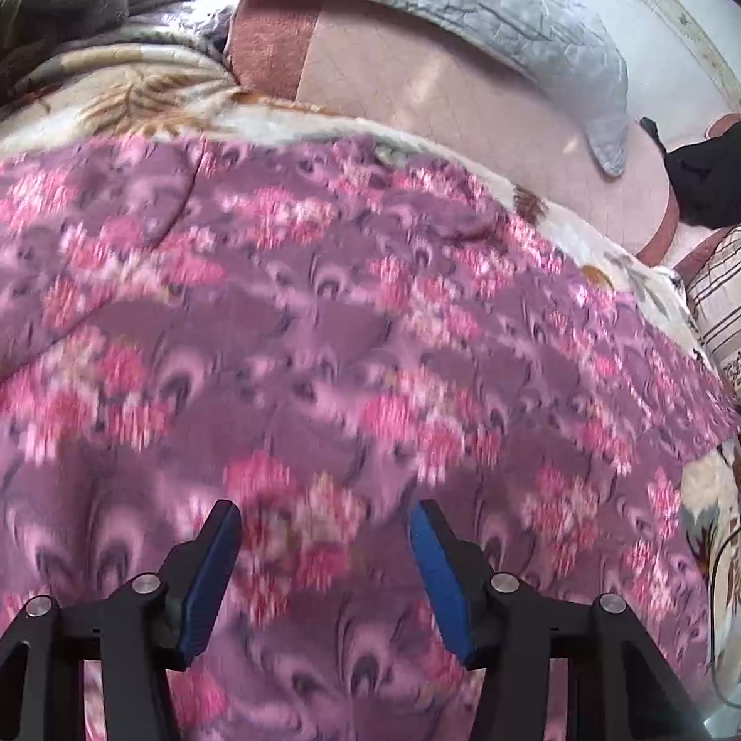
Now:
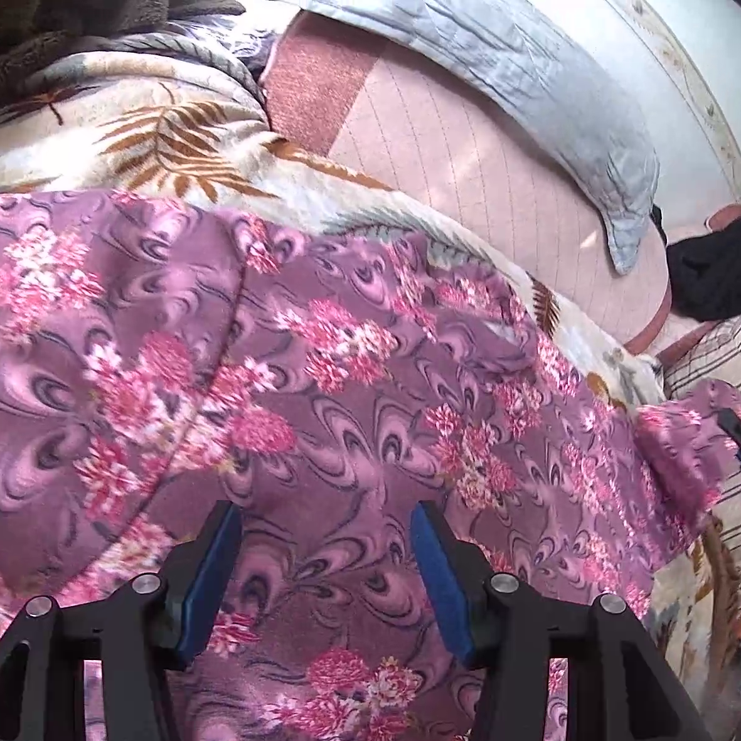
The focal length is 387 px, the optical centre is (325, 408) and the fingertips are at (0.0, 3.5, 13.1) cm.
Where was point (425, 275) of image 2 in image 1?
[373, 166]
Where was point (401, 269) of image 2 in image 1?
[344, 160]
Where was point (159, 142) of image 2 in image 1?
[131, 107]
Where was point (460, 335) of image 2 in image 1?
[408, 205]
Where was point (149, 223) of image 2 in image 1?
[117, 154]
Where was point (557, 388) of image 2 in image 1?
[538, 264]
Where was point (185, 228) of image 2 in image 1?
[145, 152]
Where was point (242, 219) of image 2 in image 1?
[194, 141]
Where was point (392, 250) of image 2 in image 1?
[335, 146]
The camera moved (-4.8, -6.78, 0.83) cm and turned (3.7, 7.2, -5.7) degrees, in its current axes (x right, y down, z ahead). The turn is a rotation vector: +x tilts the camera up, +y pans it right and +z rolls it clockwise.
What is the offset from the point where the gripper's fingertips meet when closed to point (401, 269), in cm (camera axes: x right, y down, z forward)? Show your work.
Match in image 1: (344, 160)
Lens distortion: significant, but it mostly cancels in the depth
With the camera's turn undone = (344, 160) rotated by (-3.7, -7.2, 5.7) degrees = (318, 195)
Disparity in x = 318 - 401 = -83 px
Pixels from centre = 318 - 325 = -7 px
Depth = (focal length * move right - pixels from centre * move ahead) / disparity = (387 * (-4.8) - (-7) * 0.83) / (-83) = (-1857.6 - (-5.81)) / (-83) = -1851.79 / (-83) = 22.3 cm
Right of the camera ~ 4.6 cm
Down from the camera ~ -8.5 cm
Offset = (right, down, depth) - fingertips = (4.6, -8.5, 22.3) - (0.0, 3.5, 13.1) = (4.6, -12.0, 9.2) cm
Would the fingertips close on that exact spot? no
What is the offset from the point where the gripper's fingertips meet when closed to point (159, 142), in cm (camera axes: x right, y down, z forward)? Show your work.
Match in image 1: (131, 107)
Lens distortion: too large to triangulate
Depth by eye ~ 20.1 cm
Right of the camera ~ -11.4 cm
Down from the camera ~ -18.2 cm
Offset = (right, down, depth) - fingertips = (-11.4, -18.2, 20.1) - (0.0, 3.5, 13.1) = (-11.4, -21.7, 7.0) cm
Would the fingertips close on that exact spot? no
